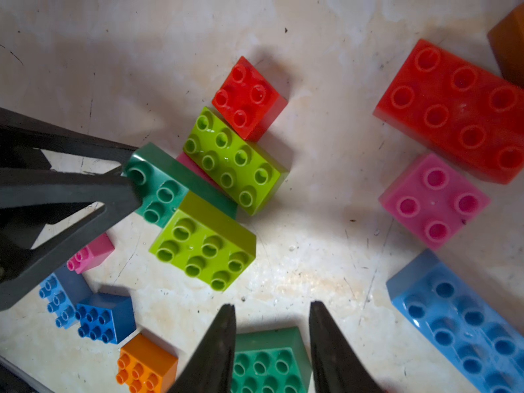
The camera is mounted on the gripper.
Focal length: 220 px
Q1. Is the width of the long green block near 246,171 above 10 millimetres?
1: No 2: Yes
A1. 2

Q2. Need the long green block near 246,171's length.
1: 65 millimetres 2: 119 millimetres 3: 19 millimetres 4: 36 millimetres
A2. 1

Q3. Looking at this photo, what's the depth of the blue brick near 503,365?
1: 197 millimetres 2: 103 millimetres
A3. 2

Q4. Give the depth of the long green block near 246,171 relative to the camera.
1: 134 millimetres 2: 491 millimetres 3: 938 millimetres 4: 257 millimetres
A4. 1

